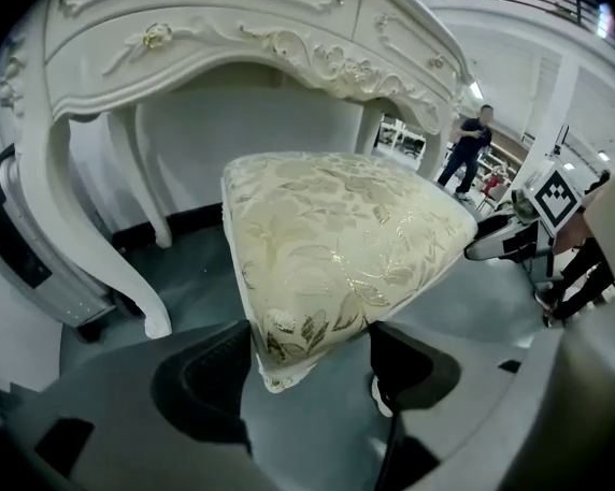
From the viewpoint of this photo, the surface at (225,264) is 0.570 m away.
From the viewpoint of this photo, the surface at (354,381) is 0.357 m away.
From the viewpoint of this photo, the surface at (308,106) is 0.523 m away.
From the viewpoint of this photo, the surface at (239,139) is 0.506 m away.
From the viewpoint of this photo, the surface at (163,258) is 0.535 m away.
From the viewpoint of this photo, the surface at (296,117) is 0.539 m away.
